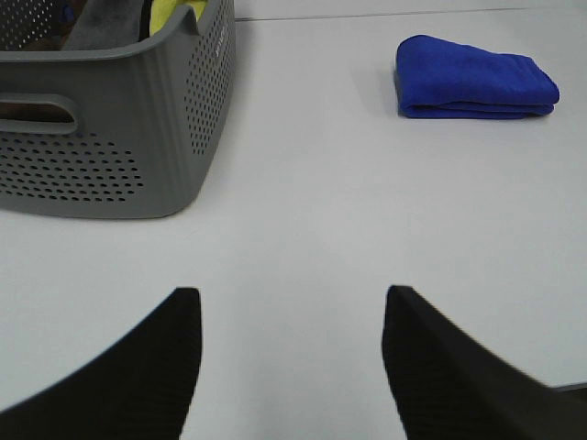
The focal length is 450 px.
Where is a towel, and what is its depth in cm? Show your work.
Pixel: (449, 80)
Edge pixels: (398, 76), (549, 78)
Span in the image = √((549 - 398)² + (78 - 76)²) = 151 px
Actual span ≈ 17.8 cm
Depth = focal length · actual span / span in the image = 450 · 17.8 / 151 = 53.0 cm
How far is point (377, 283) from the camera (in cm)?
41.4
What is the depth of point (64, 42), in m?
0.51
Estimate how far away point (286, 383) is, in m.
0.35
